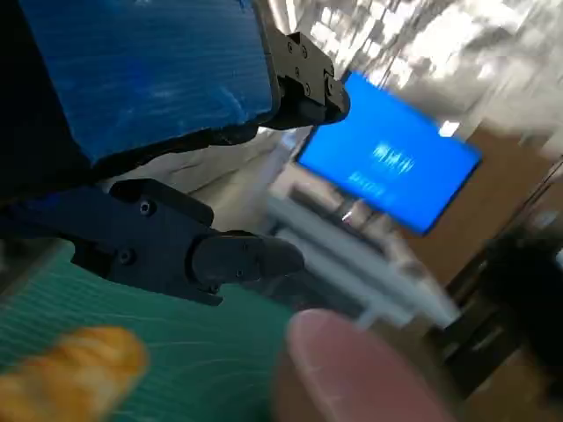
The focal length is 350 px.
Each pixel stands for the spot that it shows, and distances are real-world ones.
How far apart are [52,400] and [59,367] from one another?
22 millimetres

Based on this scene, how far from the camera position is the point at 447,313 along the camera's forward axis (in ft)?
3.515

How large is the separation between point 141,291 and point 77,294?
69mm

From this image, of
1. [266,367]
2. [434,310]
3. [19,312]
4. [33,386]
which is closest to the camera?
[33,386]

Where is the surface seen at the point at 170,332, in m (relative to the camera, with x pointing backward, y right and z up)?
(-0.355, -0.114, -0.124)

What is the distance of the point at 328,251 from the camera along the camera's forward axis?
112.5cm

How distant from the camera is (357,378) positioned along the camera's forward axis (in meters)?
0.415

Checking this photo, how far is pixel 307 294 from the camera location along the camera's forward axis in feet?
4.606

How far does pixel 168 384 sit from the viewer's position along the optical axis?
299 mm

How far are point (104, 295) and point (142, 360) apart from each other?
4.19 inches

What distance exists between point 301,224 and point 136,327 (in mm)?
799

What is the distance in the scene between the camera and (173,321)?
372mm

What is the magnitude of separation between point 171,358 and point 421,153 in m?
1.073

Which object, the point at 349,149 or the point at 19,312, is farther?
the point at 349,149

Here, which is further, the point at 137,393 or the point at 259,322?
the point at 259,322

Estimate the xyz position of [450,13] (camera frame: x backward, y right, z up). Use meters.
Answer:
(-3.503, 1.748, 2.050)

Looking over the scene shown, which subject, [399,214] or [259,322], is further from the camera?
[399,214]

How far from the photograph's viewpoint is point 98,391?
0.220 meters

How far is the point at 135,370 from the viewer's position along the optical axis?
25.5 cm

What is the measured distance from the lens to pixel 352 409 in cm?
39.6

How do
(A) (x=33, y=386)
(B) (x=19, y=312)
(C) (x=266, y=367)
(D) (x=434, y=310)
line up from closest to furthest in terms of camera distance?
(A) (x=33, y=386), (B) (x=19, y=312), (C) (x=266, y=367), (D) (x=434, y=310)

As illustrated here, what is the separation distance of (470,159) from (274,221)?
706mm

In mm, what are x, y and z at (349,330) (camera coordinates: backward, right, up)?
(-426, 86, -145)
